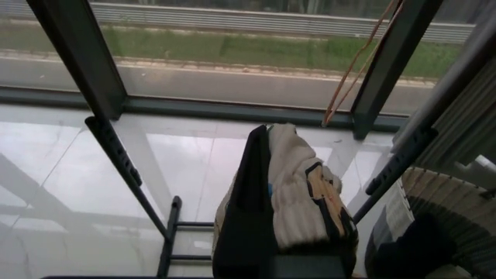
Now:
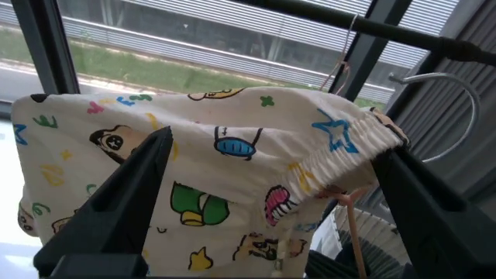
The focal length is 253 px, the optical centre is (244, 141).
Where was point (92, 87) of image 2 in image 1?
[139, 69]
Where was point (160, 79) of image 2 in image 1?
[199, 52]
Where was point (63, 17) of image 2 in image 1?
[101, 4]
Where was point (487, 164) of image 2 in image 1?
out of view
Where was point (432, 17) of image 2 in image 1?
out of view
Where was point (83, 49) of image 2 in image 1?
[125, 33]
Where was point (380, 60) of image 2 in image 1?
out of view
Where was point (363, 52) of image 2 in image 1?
out of view
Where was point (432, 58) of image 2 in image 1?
out of view
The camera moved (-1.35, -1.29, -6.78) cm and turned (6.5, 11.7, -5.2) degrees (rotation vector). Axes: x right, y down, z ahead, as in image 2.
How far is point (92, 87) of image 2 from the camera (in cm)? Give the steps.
Same point in image 1: (139, 69)
Lens distortion: small
Without the rotation = (139, 69) rotated by (-6.5, -11.7, 5.2) degrees = (83, 81)
Shift in x = 83 − 92 = -9 px, too small to triangulate
Depth by eye ≈ 139.8 cm
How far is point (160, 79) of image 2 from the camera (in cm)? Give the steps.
Same point in image 1: (199, 52)
Lens distortion: small
Without the rotation = (199, 52) rotated by (-6.5, -11.7, 5.2) degrees = (153, 73)
Shift in x = 153 − 160 = -7 px, too small to triangulate
Depth by eye ≈ 137.3 cm
